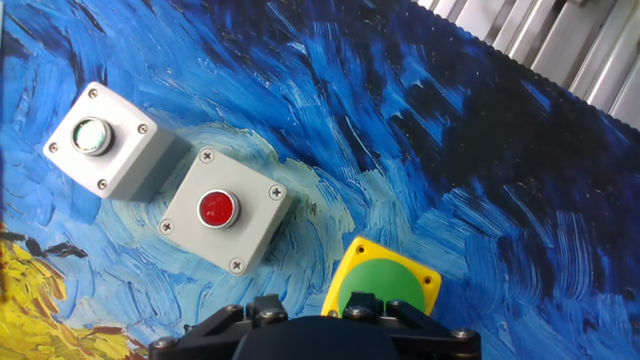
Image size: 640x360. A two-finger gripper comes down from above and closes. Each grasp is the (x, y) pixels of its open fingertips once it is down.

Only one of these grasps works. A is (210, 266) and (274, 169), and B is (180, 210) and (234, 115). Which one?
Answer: A

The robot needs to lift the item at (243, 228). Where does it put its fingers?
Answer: [[197, 258], [251, 159]]

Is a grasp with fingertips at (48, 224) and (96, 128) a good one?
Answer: No

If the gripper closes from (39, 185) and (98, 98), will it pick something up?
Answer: No

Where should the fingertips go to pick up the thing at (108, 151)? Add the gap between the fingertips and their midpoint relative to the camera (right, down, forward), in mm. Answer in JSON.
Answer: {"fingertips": [[78, 187], [147, 102]], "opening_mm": 89, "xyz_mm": [-172, -26, 373]}

